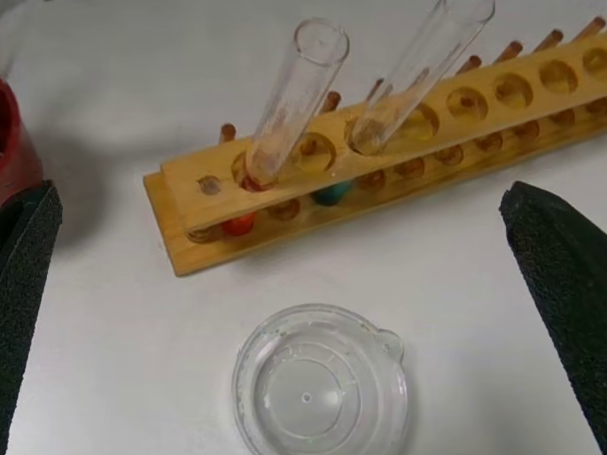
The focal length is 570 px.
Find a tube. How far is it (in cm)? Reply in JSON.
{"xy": [463, 12], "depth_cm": 18.8}
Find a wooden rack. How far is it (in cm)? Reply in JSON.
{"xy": [533, 104], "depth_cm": 30.0}
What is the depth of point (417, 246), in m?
0.364
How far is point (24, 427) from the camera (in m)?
0.306
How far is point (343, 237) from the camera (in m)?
0.360
